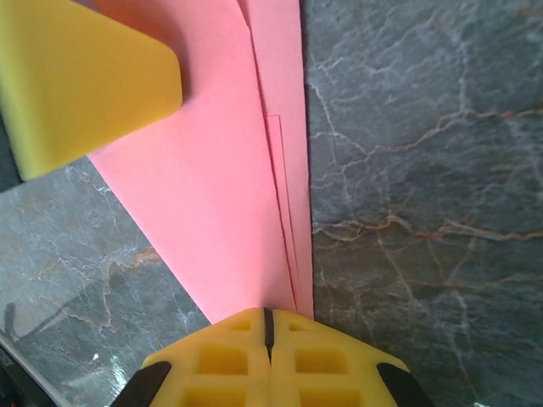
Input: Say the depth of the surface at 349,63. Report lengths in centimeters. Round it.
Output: 6 cm
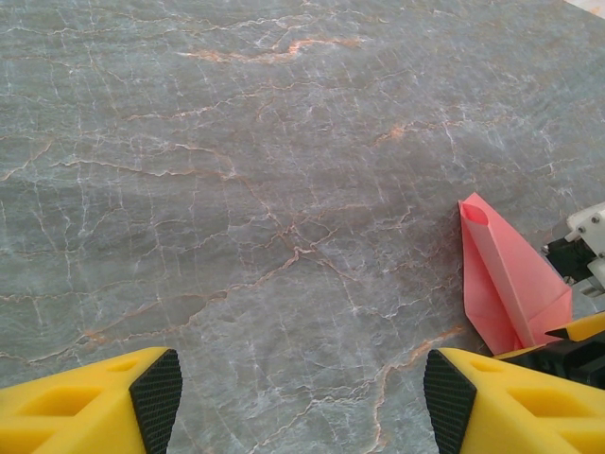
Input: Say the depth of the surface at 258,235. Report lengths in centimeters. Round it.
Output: 24 cm
